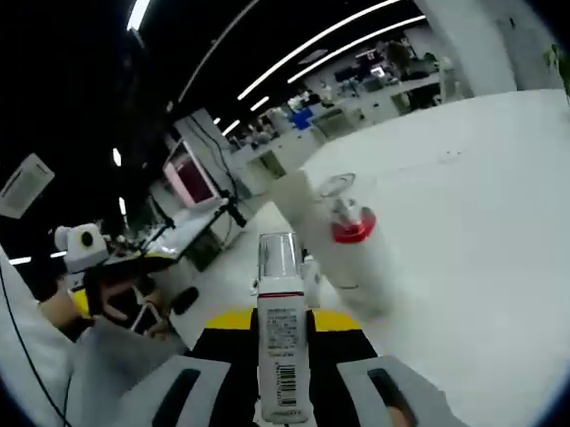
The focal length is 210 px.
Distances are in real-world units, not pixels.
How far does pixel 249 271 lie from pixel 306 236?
30.2cm

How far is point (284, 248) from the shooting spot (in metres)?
0.123

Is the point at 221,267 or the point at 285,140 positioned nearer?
the point at 221,267

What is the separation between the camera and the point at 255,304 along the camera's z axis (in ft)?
1.212

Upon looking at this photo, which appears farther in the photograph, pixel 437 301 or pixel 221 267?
pixel 221 267

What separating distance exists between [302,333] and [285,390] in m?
0.035

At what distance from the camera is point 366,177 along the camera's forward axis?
537 mm

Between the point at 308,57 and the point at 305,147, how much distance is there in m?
4.228

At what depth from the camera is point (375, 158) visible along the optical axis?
0.607 m

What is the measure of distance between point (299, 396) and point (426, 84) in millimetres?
2484

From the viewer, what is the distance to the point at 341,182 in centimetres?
17.5

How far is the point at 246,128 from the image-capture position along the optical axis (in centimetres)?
546.2

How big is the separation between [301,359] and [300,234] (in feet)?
0.500

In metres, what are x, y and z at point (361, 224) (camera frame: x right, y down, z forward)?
(0.067, 0.010, 0.173)

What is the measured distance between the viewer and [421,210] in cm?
31.4

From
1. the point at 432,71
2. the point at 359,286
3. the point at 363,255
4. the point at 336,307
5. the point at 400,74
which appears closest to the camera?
the point at 363,255

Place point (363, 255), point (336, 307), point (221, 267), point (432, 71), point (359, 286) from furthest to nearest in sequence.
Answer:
point (432, 71) → point (221, 267) → point (336, 307) → point (359, 286) → point (363, 255)

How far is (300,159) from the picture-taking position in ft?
9.552

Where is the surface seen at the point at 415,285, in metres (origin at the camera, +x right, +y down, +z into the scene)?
(0.166, 0.091, 0.216)

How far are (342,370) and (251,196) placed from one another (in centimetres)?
441.7

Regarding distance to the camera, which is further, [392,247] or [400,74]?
[400,74]

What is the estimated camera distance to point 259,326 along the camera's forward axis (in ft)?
0.318

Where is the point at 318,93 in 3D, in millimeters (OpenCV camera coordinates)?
(960, -3450, 5253)
